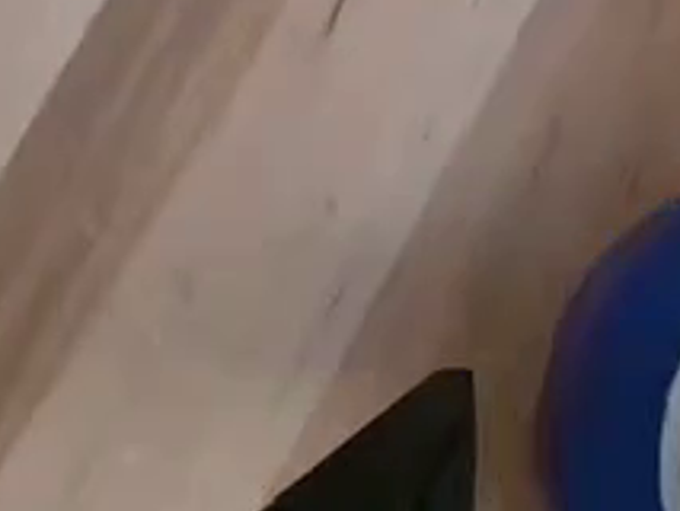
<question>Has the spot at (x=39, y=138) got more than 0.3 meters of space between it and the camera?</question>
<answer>no</answer>
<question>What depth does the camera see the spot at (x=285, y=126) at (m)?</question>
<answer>It's about 0.123 meters away.</answer>
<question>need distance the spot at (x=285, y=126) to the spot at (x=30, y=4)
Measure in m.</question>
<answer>roughly 0.032 meters</answer>
